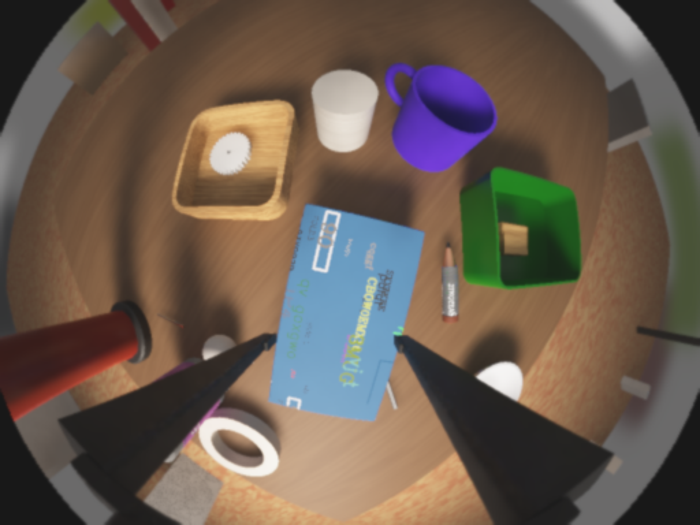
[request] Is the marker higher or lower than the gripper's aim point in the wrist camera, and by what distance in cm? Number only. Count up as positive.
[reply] 2.0
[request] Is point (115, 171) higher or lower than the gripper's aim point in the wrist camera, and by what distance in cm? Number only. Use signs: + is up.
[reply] 19.4
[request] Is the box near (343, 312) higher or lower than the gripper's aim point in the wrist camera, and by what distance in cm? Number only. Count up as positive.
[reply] 0.5
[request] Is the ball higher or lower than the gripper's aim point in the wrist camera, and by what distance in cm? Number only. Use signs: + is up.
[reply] -3.5
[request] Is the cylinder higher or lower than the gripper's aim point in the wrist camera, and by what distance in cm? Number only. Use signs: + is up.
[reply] 17.5
